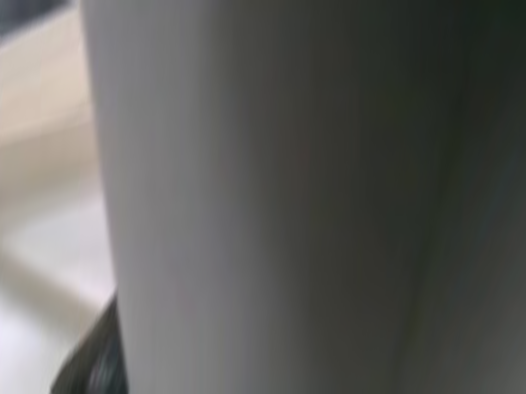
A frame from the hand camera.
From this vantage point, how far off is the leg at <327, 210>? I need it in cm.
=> 5.3 cm.
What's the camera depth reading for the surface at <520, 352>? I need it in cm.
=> 6.5 cm.
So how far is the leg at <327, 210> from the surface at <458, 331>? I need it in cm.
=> 2.2 cm.
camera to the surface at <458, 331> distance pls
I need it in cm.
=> 5.8 cm.
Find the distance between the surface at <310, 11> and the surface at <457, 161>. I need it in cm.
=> 2.2 cm.
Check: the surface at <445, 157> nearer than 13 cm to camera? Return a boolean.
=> True
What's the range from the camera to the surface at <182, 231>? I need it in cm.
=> 5.8 cm.
